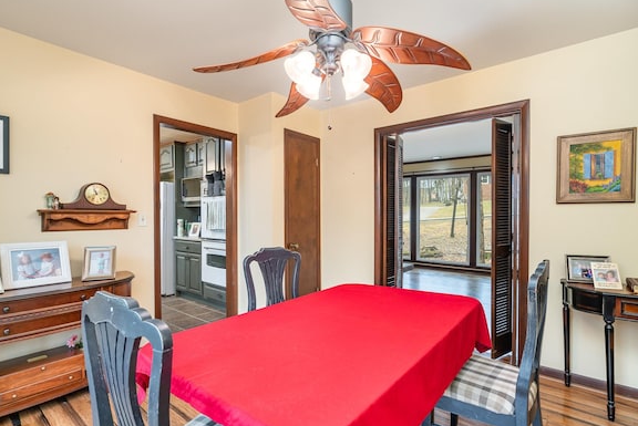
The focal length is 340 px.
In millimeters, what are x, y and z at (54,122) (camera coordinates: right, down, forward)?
(-1941, -665, 2529)

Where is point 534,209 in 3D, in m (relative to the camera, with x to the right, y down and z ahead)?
(1.72, -0.02, 2.72)

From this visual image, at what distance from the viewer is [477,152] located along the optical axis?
22.9ft

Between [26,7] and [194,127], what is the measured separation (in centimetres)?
149

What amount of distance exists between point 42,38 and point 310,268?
9.94 feet

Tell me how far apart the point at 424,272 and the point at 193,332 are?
6915 mm

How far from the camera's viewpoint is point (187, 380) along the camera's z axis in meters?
1.02

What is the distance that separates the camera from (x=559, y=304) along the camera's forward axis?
8.54ft

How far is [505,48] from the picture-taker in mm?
2581

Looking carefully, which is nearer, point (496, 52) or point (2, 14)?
point (2, 14)

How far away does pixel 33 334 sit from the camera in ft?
6.82

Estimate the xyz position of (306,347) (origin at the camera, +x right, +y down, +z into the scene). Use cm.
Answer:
(-5, 50, 126)

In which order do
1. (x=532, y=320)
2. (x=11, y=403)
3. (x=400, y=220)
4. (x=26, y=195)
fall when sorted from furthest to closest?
(x=400, y=220), (x=26, y=195), (x=11, y=403), (x=532, y=320)

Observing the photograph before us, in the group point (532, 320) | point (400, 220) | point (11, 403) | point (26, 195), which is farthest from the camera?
point (400, 220)

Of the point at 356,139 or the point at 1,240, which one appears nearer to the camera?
the point at 1,240

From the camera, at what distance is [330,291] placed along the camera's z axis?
7.36 feet

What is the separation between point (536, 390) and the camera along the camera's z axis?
1.53 metres

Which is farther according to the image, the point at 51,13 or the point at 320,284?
the point at 320,284

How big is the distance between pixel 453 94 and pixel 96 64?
9.86ft

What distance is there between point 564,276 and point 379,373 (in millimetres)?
2271

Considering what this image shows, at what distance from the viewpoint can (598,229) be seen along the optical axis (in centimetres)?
246

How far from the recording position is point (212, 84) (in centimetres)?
329

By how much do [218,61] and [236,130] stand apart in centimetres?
109
